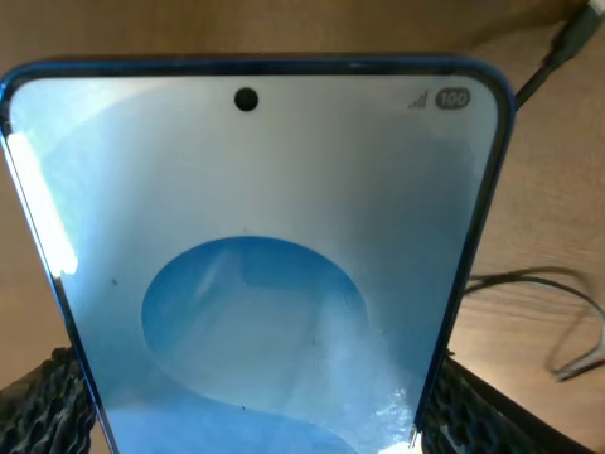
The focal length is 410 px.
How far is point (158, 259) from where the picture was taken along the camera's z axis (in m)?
0.07

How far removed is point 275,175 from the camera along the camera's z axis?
6.3cm

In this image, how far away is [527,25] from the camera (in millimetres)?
164

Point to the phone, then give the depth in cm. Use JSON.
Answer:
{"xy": [255, 252], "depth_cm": 7.0}

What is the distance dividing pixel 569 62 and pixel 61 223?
203mm

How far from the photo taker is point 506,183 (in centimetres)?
21.8

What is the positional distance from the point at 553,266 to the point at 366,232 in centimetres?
26.6

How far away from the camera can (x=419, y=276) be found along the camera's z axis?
0.245 ft

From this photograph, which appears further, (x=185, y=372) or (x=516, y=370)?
(x=516, y=370)

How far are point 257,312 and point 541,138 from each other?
0.19 meters

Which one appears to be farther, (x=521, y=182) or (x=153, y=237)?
(x=521, y=182)

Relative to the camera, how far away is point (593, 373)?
0.45 meters

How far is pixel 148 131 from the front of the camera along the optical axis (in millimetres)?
59

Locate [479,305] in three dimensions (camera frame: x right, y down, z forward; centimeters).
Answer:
(12.0, 5.4, 29.0)

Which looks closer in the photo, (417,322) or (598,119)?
(417,322)

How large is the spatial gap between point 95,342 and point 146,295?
0.02 m

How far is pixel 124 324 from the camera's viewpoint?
76 millimetres

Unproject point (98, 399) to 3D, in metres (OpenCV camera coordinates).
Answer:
(-0.045, 0.038, 0.086)
